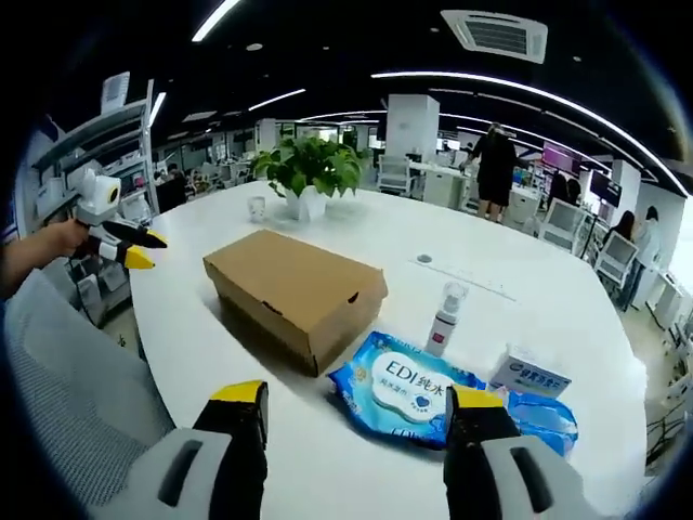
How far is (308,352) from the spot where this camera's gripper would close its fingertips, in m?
0.14

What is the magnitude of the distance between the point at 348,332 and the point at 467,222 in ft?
2.56

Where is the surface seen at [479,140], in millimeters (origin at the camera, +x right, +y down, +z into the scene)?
(1482, -1674, 2093)

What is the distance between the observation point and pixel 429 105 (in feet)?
13.49

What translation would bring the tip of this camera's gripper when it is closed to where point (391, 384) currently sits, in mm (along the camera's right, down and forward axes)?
(29, 63, 110)

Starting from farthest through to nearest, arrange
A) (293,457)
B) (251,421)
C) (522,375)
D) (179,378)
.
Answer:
(179,378)
(522,375)
(293,457)
(251,421)

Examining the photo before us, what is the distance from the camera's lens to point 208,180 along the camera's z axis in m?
4.30

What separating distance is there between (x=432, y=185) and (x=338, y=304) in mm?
3129

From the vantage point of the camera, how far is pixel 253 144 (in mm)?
5467

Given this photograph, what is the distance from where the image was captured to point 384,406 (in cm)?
21.9

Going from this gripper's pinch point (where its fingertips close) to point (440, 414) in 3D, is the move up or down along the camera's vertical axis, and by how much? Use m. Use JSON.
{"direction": "down", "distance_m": 0.090}

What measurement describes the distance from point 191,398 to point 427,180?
331.7 centimetres

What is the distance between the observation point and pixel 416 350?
27.5cm

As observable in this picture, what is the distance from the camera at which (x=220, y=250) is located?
1.258 ft

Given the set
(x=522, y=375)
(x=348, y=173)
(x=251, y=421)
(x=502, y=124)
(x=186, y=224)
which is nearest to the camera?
(x=251, y=421)

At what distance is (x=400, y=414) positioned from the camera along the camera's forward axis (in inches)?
8.28

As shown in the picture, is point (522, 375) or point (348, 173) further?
point (348, 173)

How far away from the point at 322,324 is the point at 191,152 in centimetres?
704.4

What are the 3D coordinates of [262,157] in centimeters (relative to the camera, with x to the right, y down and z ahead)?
(-31.3, -40.8, 64.3)

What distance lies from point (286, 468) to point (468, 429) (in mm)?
216

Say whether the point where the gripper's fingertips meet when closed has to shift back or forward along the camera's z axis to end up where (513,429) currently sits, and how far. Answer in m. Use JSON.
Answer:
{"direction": "back", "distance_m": 0.072}

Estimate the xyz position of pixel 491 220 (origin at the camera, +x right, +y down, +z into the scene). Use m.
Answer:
(1.648, -0.717, 2.384)

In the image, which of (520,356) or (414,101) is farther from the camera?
(414,101)

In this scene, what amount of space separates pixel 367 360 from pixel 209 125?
7321 millimetres

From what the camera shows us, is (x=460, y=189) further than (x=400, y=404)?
Yes

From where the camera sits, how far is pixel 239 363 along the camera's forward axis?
0.29 m

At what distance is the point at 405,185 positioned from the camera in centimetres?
306.6
